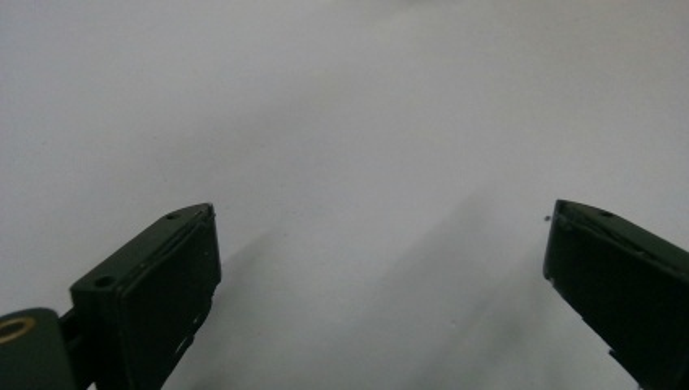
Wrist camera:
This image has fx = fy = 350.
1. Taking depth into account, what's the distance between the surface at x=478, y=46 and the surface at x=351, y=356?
roughly 5.8 inches
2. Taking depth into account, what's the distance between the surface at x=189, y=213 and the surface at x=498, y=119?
roughly 4.8 inches
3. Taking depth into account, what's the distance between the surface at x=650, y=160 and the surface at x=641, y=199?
roughly 0.8 inches
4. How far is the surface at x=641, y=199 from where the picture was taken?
roughly 5.1 inches
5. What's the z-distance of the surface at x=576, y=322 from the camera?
roughly 4.2 inches
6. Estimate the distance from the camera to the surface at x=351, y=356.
roughly 4.0 inches
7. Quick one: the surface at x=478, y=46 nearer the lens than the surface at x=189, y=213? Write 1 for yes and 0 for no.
0
